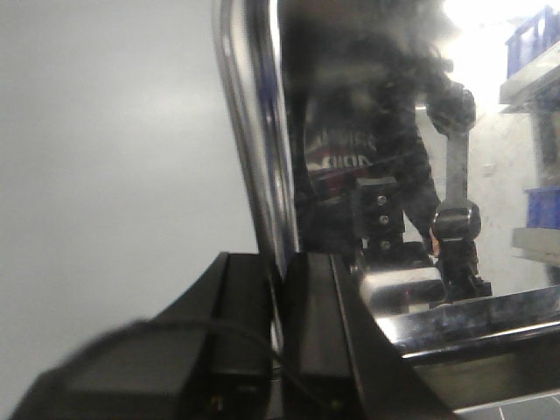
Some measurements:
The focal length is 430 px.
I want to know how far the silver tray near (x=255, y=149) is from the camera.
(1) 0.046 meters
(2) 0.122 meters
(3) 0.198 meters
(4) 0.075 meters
3
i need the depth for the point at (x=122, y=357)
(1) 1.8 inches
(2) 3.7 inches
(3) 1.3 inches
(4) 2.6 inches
4
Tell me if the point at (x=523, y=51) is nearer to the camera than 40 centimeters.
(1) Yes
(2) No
1
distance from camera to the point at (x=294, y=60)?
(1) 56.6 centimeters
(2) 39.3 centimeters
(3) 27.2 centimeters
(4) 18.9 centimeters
4
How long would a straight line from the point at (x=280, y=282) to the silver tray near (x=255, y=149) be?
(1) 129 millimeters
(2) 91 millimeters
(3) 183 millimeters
2
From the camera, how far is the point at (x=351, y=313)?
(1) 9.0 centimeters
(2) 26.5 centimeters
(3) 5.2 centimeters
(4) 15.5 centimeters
1
